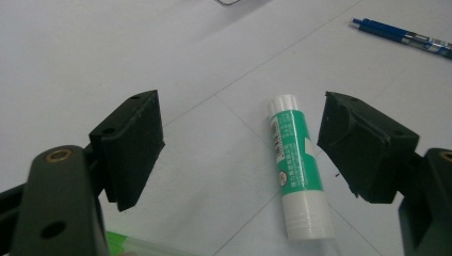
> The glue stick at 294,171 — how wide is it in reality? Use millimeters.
23 millimeters
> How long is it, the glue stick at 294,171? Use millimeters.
94 millimeters
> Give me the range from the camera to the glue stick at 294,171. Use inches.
5.5 inches
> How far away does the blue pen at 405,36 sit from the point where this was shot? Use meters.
0.235 meters
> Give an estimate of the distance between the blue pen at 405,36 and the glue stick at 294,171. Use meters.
0.210 meters
